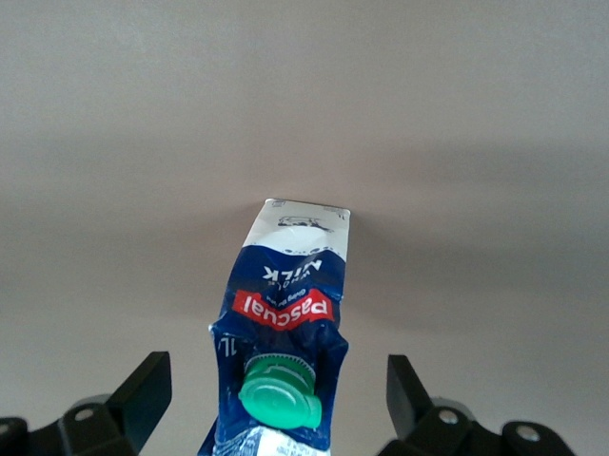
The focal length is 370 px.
<question>In this photo, does point (150, 72) lie less than 57 centimetres from the point the shot was taken from? Reply YES or NO.</question>
<answer>YES</answer>
<question>I want to know how far point (29, 252) is from the camera.</question>
<answer>From where the picture was taken, point (29, 252) is about 36.4 centimetres away.</answer>
<question>the milk seen at (285, 313) further from lens than point (220, 125)
Reply YES or NO.</question>
<answer>NO</answer>
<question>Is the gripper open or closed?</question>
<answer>Open</answer>
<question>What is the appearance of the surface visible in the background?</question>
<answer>A plain, greyish-beige surface</answer>
<question>I'd like the distance from the camera to point (399, 109).</question>
<answer>As far as I can tell, point (399, 109) is 28.6 centimetres from the camera.</answer>
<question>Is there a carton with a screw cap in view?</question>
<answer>Yes</answer>
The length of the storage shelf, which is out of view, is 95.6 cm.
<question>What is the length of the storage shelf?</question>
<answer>95.6 cm</answer>
